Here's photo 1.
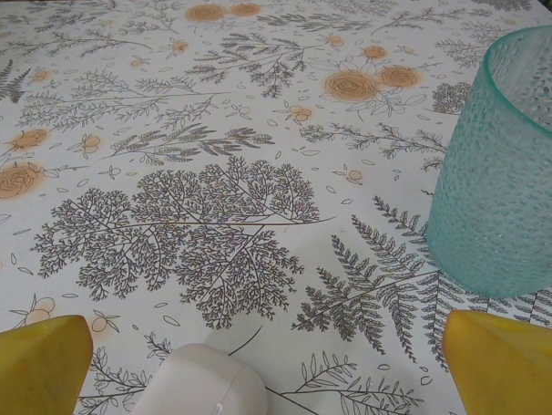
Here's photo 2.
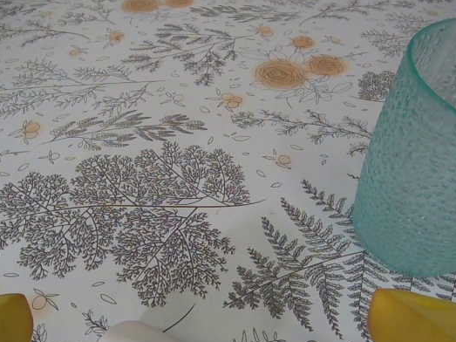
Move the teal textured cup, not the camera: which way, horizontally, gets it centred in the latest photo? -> left
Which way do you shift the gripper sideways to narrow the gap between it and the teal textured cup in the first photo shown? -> right
